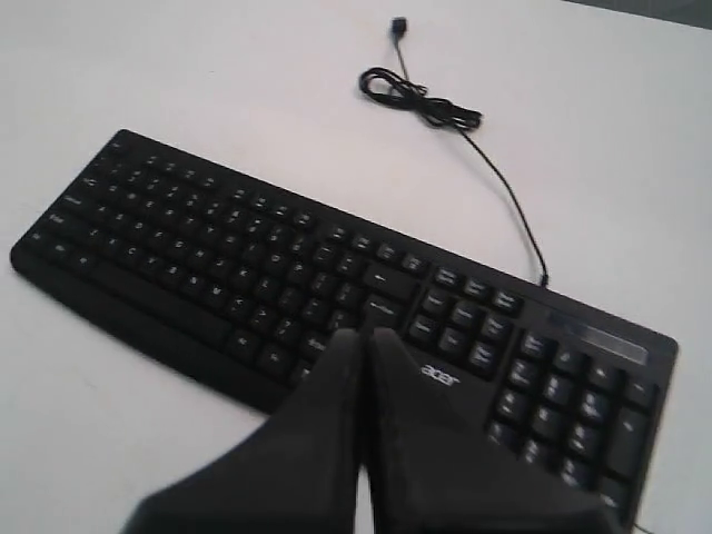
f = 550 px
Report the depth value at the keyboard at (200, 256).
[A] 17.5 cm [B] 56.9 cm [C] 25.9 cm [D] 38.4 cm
D

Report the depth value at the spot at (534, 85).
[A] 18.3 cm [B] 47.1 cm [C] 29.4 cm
B

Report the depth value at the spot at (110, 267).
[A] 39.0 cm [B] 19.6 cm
A

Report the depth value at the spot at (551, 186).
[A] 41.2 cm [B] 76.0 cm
A

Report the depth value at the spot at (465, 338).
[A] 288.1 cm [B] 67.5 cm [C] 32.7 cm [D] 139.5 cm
C

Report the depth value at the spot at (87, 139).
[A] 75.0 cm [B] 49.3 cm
B

